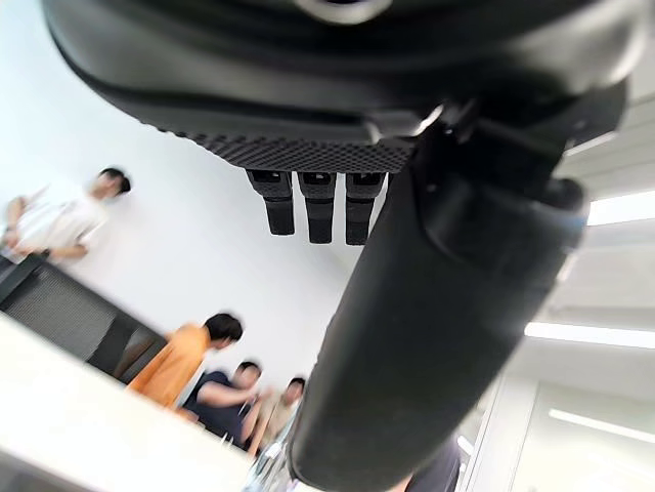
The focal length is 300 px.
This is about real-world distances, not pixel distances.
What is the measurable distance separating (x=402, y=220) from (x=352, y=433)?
0.051m

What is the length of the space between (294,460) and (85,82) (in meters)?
0.100

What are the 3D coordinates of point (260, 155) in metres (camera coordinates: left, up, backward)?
(0.020, 0.025, -0.074)

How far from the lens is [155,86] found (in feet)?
0.146

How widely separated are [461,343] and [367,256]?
2.3 centimetres

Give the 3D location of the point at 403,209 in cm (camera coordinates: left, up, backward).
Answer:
(-1.1, 0.9, -5.4)

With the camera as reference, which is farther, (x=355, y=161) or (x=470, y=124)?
(x=355, y=161)

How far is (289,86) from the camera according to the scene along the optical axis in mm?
43

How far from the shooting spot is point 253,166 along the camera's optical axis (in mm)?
82

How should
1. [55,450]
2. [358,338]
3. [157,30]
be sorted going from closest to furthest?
[157,30] < [358,338] < [55,450]

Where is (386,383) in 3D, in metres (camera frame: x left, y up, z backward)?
(-0.009, -0.025, -0.061)

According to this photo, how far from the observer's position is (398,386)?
0.061 meters

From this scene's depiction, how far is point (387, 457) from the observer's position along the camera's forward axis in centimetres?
7.2

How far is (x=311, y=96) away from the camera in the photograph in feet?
0.145

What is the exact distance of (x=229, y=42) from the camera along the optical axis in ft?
0.126

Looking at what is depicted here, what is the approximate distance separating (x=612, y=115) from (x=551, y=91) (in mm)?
12

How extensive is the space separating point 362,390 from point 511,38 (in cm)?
6.2

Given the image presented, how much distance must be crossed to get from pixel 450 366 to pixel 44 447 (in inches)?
20.77

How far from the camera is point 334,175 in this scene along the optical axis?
11.9cm

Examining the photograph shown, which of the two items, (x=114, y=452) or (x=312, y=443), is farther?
(x=114, y=452)

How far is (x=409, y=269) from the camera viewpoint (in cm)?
5.3

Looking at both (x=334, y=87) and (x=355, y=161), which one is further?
(x=355, y=161)

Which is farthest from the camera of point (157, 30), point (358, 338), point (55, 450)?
point (55, 450)
